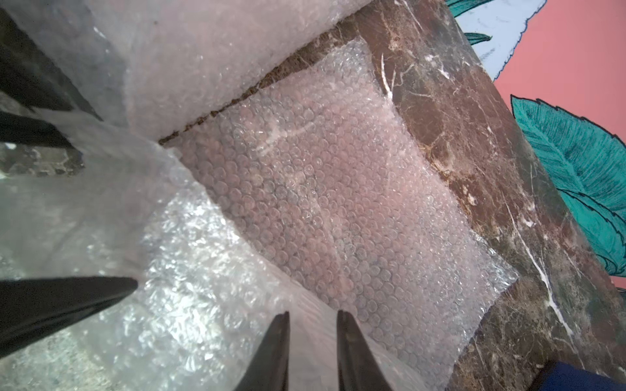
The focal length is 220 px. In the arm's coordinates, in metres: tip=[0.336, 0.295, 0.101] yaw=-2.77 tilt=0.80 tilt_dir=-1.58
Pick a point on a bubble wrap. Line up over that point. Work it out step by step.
Bubble wrap: pixel (309, 163)
Where the gripper would land: (273, 298)
Error right in the picture ≈ 0.026 m
Error up in the picture ≈ 0.106 m
Picture right, in the arm's axes = (cos(yaw), sin(yaw)) = (cos(-2.77), sin(-2.77)) = (-0.932, -0.363)
Picture up, in the arm's axes = (-sin(yaw), cos(yaw)) = (0.363, -0.932)
Move = error right × picture right + error up × picture up = 0.026 × (-0.932, -0.363) + 0.106 × (0.363, -0.932) = (0.014, -0.108) m
Target = tip + move = (0.336, 0.295) + (0.014, -0.108) = (0.350, 0.187) m
Length of the move = √(0.014² + (-0.108)²) = 0.109 m
Lined up to begin with (within 0.02 m)? 0.109 ≥ 0.02, so no
